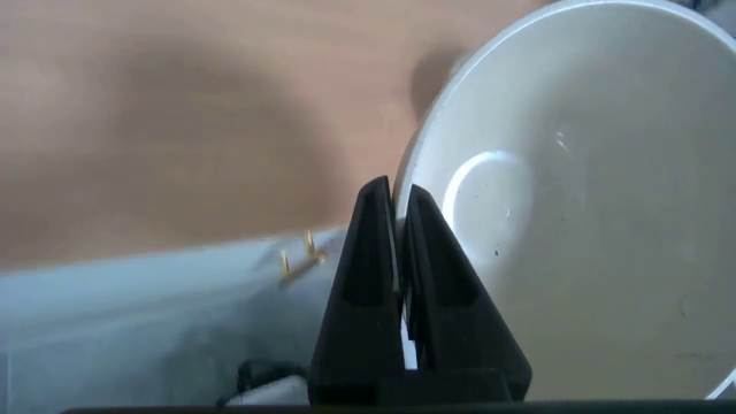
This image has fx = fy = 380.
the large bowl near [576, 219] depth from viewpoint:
172 mm
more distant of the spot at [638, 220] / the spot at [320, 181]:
the spot at [320, 181]
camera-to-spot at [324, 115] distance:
287 mm
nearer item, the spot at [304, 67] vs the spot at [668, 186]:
the spot at [668, 186]
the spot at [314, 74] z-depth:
292 mm
